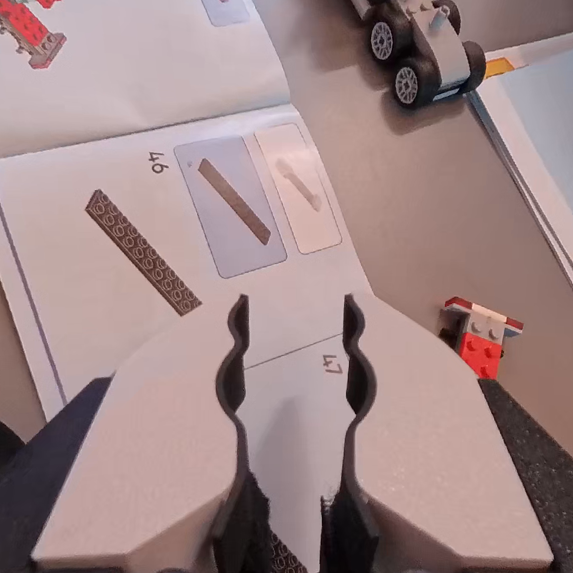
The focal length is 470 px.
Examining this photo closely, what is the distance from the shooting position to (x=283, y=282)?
186 mm

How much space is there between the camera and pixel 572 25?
0.27 metres

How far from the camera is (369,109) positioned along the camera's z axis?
221 mm

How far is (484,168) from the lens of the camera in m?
0.23

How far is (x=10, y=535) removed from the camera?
64mm

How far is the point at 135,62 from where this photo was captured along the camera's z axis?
0.668 feet

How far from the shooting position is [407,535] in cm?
6.3

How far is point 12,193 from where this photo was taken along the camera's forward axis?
17.6cm

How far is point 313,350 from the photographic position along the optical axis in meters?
0.18
